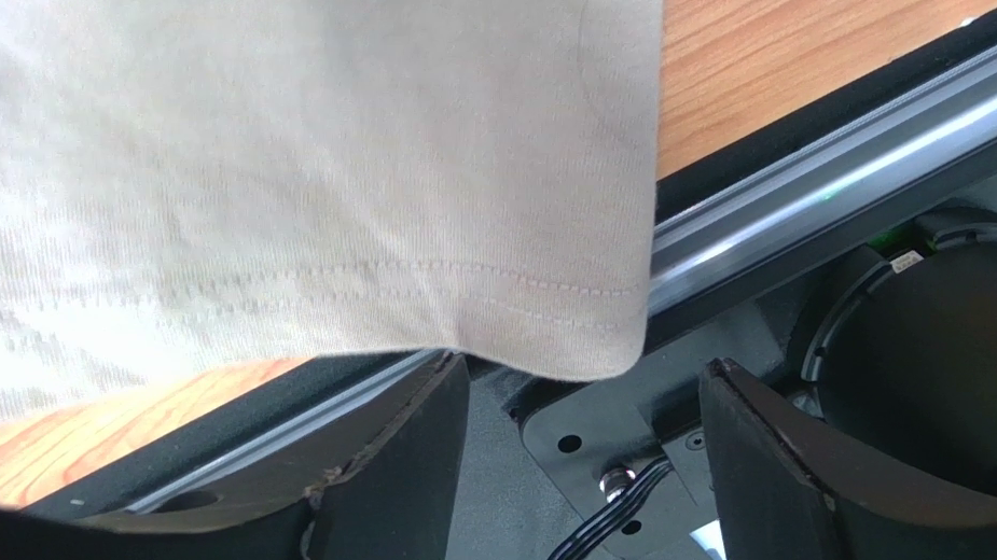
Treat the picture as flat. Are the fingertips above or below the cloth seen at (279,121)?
In the picture, the fingertips are below the cloth seen at (279,121).
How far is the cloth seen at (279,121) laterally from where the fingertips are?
For the cloth: 5.6 centimetres to the left.
